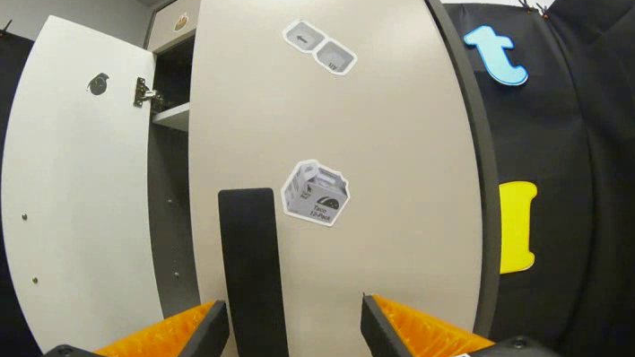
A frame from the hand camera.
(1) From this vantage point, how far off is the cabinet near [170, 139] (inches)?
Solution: approximately 19.2 inches
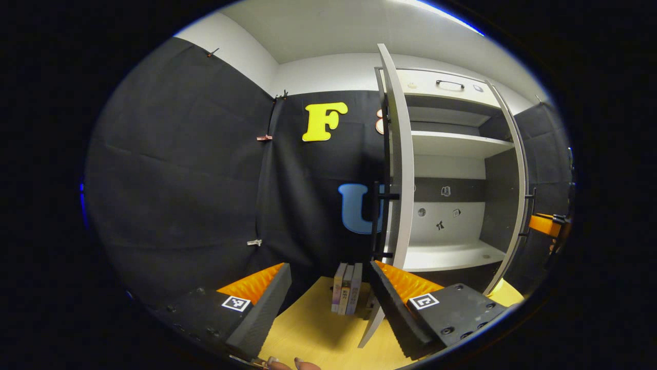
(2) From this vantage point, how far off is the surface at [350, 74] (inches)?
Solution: approximately 42.0 inches
